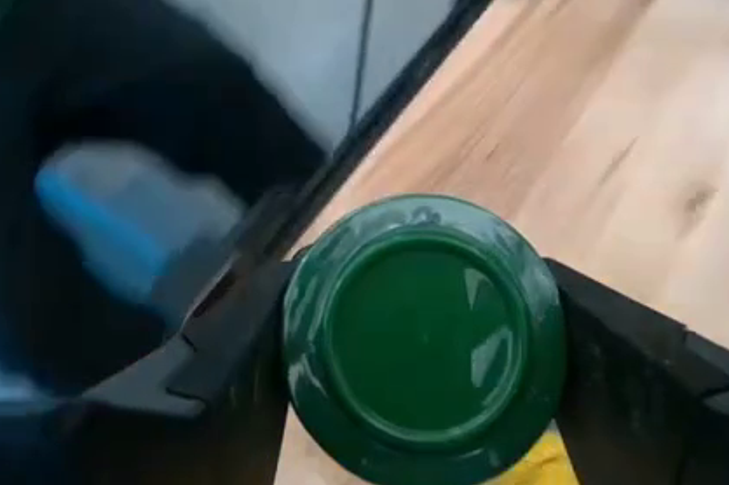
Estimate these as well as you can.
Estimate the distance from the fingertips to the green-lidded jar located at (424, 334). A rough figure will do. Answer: Around 30 mm.
